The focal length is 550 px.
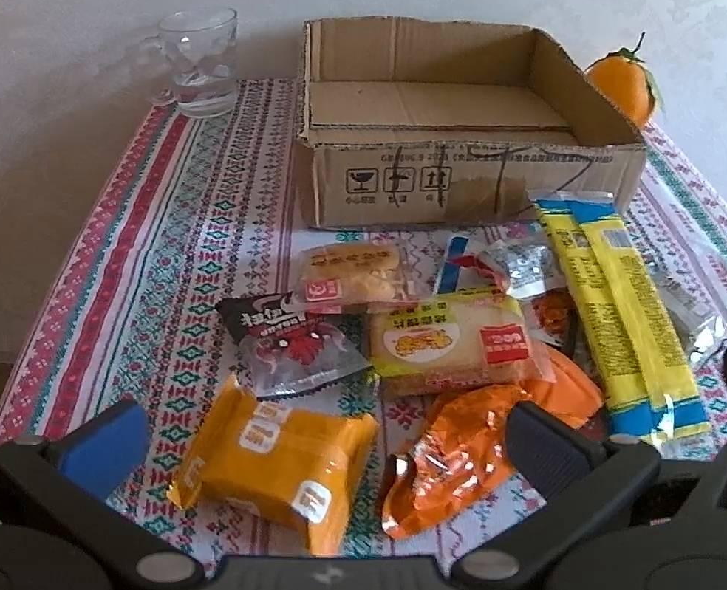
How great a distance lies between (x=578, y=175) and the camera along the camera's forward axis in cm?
36.2

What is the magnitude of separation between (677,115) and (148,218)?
653mm

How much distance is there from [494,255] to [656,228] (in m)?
0.189

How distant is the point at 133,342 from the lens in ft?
1.003

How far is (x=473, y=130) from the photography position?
18.70 inches

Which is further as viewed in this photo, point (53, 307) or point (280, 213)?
point (280, 213)

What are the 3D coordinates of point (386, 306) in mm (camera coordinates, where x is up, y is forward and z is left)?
(-6, 290, -12)

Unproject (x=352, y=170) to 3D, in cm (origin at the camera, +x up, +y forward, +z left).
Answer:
(7.9, 34.5, 0.6)

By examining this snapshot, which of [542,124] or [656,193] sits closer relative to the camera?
[656,193]

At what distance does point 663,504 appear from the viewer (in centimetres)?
8.1

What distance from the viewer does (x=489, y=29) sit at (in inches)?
20.49

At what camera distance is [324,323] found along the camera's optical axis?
0.297 metres

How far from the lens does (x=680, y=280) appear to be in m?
0.360

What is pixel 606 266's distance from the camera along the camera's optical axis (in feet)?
1.050

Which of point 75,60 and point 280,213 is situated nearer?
point 280,213

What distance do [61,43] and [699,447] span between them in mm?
682

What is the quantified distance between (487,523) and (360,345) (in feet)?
0.378

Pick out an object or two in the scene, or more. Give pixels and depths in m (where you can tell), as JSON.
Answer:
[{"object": "black packet", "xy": [294, 348], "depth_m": 0.274}, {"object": "clear-wrapped sponge cake", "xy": [449, 352]}, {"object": "long yellow packet", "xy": [623, 311], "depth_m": 0.301}, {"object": "desk", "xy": [157, 238], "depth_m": 0.372}, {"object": "glass mug", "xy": [196, 64]}, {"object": "crumpled orange wrapper", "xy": [453, 459], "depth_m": 0.242}]
